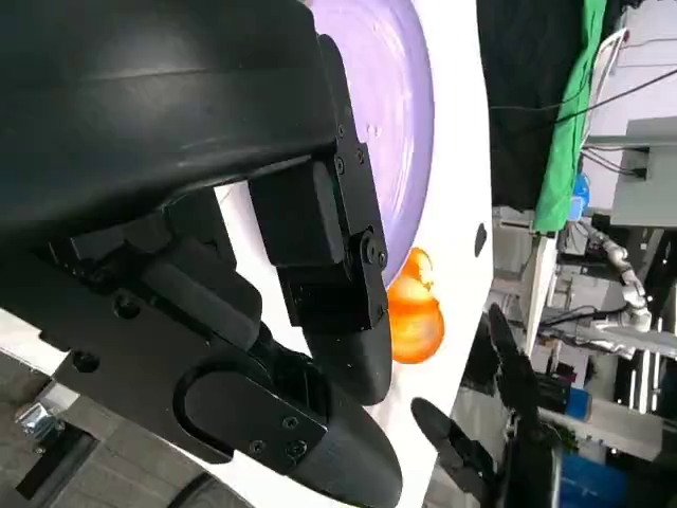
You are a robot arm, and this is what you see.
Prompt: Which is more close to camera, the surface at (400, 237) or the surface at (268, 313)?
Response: the surface at (268, 313)

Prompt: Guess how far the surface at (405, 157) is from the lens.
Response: 11.9 inches

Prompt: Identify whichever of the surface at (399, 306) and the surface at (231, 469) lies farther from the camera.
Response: the surface at (399, 306)

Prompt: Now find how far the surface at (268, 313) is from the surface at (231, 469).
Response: 3.8 inches

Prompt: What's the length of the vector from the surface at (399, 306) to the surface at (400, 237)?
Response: 2.5 inches

